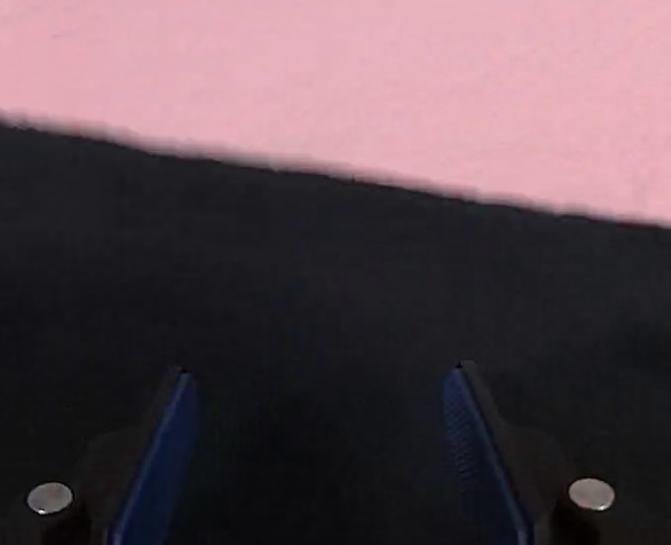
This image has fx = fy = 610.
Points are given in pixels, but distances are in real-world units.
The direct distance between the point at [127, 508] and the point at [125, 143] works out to 0.17 metres.
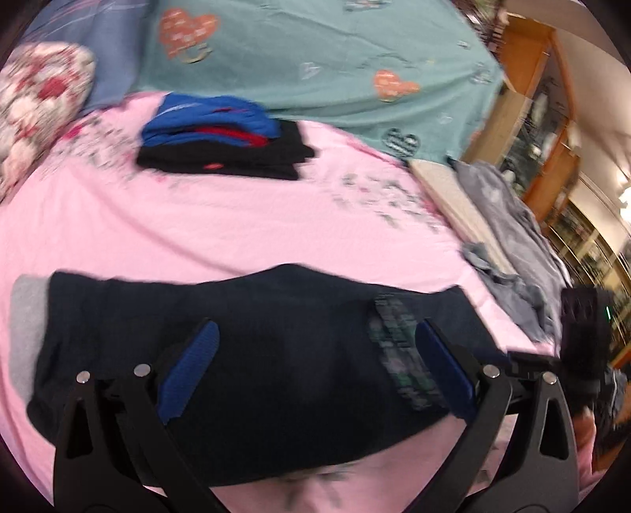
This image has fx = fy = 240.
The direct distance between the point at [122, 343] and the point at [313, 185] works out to 0.38 metres.
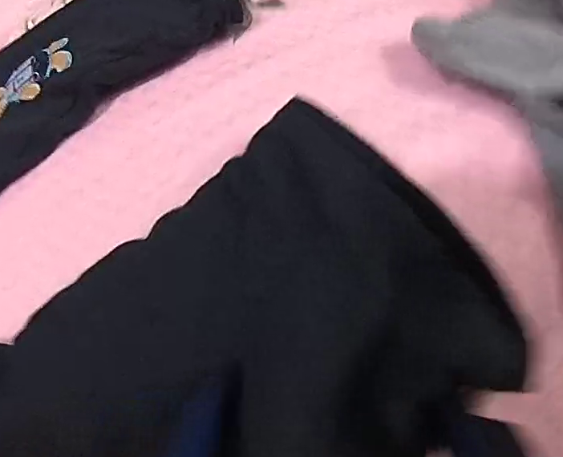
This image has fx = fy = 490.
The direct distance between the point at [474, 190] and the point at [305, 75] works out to 0.09 metres.
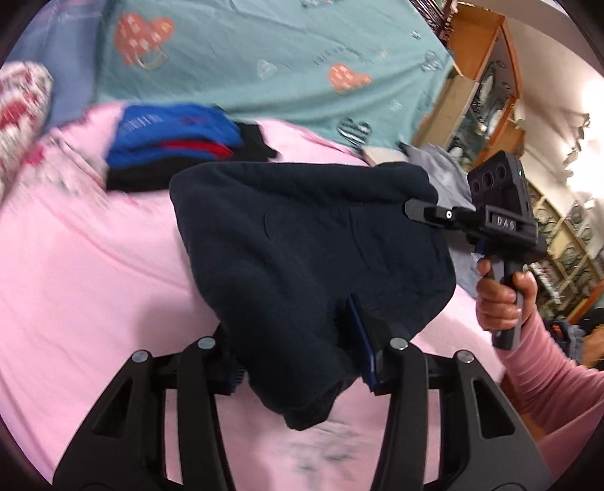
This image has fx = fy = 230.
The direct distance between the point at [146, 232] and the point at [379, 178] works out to 0.26 metres.
